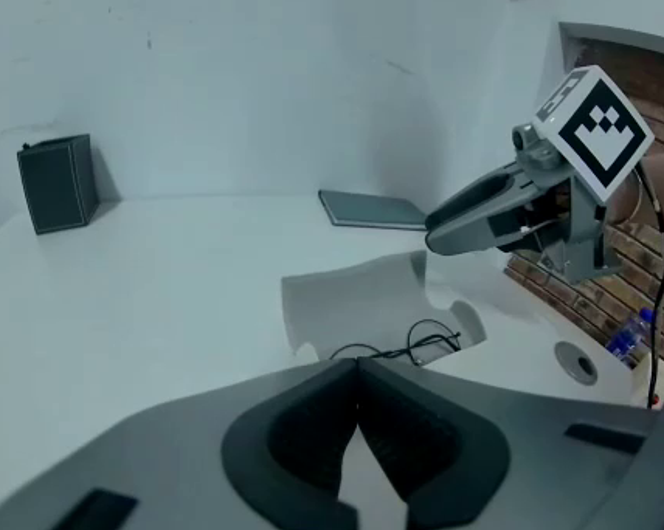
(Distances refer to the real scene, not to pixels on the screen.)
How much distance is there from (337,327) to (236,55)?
0.447 metres

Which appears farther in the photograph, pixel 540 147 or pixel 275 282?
pixel 275 282

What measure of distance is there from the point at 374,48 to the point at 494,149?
1.599 feet

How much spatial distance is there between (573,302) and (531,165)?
2.636 ft

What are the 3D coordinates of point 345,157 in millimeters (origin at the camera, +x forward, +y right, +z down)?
(481, 26, -237)

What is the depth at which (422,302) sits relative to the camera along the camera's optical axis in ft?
0.844

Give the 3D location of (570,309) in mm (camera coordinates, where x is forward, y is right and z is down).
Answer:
(565, 802, 170)

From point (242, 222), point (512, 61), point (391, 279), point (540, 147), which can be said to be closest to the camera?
point (540, 147)

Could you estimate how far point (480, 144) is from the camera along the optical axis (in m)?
0.612

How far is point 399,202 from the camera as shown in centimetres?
52.0

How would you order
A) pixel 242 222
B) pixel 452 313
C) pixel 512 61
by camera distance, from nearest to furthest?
pixel 452 313, pixel 242 222, pixel 512 61

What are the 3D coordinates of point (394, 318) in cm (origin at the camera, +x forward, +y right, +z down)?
(23.2, 6.3, 5.6)

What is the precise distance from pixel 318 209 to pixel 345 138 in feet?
0.574

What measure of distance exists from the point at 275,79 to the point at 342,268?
0.356m

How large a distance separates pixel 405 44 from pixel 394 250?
46.9cm

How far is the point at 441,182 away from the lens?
2.092ft

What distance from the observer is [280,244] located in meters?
0.315

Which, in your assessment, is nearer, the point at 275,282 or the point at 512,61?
the point at 275,282

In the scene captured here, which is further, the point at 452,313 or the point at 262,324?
the point at 452,313

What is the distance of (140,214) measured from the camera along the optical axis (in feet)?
1.048

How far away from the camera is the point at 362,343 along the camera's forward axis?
20.2 centimetres

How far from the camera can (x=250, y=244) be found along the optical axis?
30.3cm

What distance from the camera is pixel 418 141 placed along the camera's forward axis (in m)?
0.529
